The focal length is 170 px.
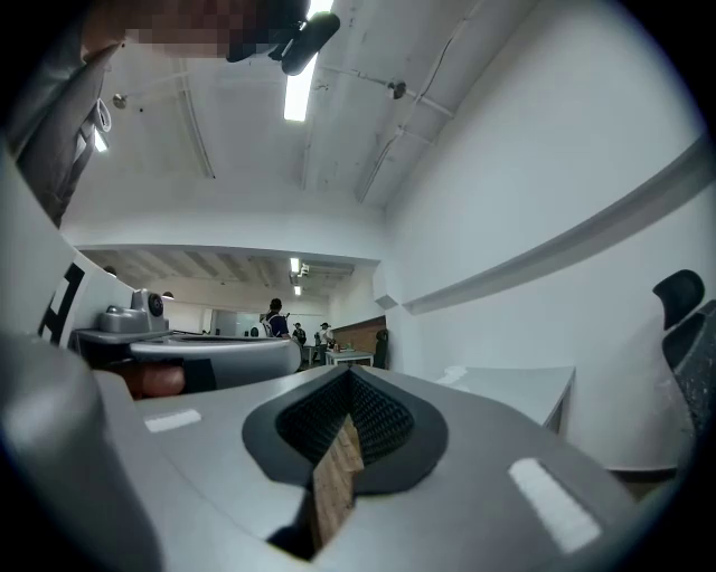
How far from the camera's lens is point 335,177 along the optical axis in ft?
7.62

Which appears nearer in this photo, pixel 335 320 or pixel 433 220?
pixel 433 220

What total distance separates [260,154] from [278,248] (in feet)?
4.72

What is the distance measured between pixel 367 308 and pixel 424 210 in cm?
217.2

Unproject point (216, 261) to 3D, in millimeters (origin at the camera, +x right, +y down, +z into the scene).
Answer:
(-5154, -782, 5122)

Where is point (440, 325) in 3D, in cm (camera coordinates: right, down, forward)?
(88.0, 45.2, 166.9)

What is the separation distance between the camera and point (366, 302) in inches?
136.45

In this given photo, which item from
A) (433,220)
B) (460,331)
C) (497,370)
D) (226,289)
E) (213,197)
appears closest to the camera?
(497,370)

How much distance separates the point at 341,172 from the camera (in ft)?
7.38

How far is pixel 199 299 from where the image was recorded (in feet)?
18.00

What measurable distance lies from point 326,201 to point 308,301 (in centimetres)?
494.6

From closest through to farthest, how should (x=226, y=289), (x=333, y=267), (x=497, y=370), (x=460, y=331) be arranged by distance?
(x=497, y=370), (x=460, y=331), (x=333, y=267), (x=226, y=289)

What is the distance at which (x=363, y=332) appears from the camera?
391.7 cm

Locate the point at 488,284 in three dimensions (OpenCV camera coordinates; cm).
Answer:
(106.4, 0.8, 117.7)

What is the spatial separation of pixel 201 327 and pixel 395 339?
798.6cm

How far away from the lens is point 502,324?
1028 mm

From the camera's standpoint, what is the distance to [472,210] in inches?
45.68

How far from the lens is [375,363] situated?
88.28 inches

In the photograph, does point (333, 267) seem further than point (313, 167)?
Yes

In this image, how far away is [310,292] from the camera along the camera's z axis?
6772mm

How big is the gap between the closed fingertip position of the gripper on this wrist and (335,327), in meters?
6.17

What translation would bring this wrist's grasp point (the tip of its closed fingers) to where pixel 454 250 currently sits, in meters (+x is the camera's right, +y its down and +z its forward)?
(0.860, -0.339, 1.246)

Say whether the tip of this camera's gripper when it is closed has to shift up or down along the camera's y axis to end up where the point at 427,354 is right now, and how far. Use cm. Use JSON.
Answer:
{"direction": "down", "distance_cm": 77.7}

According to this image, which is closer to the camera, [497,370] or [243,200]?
[497,370]

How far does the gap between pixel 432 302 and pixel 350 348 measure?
3.21 metres

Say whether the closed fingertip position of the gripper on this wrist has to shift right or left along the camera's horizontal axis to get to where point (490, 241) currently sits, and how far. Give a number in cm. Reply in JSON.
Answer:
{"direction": "right", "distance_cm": 96.8}

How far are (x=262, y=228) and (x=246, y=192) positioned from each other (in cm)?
74.0
